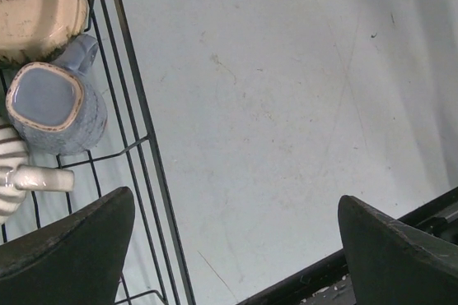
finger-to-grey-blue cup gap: 152 mm.
